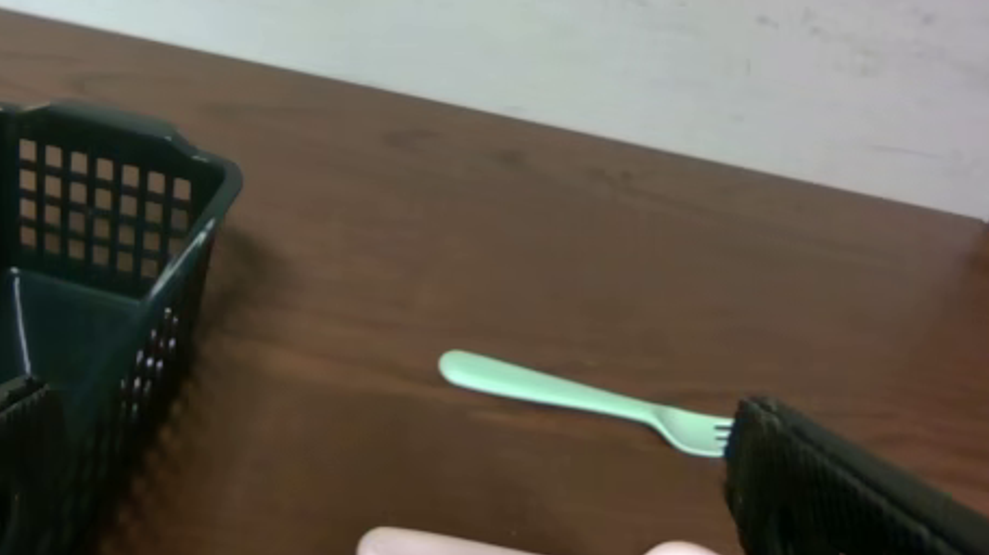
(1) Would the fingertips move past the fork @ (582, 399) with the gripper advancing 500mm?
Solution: yes
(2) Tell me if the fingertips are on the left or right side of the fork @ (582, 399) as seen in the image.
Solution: left
